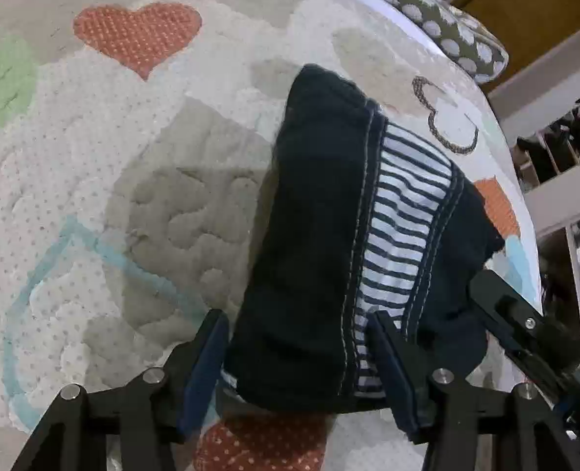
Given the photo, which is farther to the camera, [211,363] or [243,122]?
[243,122]

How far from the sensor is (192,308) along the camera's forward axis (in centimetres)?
11.0

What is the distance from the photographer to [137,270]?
0.105 m

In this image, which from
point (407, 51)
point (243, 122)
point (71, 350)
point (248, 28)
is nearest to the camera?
point (71, 350)

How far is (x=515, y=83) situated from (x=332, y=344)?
3.214 metres

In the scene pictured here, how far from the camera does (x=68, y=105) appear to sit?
0.357 ft

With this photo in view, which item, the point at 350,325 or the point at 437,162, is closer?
the point at 350,325

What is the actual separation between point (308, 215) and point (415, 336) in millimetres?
67

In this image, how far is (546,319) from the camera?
0.096 m

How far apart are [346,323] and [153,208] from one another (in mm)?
88

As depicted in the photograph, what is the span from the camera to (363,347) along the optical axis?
9.5 centimetres

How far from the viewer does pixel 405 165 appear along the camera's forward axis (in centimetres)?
11.6

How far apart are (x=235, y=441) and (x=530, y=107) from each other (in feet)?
9.837

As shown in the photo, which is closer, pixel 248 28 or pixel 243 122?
pixel 243 122

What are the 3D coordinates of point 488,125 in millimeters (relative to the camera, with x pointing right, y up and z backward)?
(315, 177, -381)

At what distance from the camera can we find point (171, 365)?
0.078m

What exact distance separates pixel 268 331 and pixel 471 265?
0.100 metres

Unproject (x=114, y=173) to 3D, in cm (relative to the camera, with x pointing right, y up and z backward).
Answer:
(-7.6, 2.7, -11.2)

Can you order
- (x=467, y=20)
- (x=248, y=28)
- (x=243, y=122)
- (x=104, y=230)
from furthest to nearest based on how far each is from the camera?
1. (x=467, y=20)
2. (x=248, y=28)
3. (x=243, y=122)
4. (x=104, y=230)

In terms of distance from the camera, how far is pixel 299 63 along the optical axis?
199 millimetres

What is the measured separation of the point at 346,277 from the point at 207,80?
13.5cm

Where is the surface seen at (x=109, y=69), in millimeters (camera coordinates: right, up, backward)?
(-100, 91, -126)

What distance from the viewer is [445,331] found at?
0.119 meters
